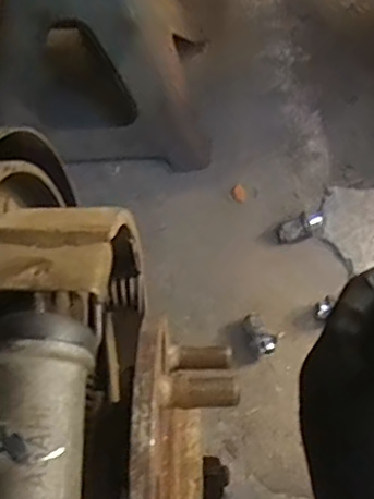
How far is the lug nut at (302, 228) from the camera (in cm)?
70.5
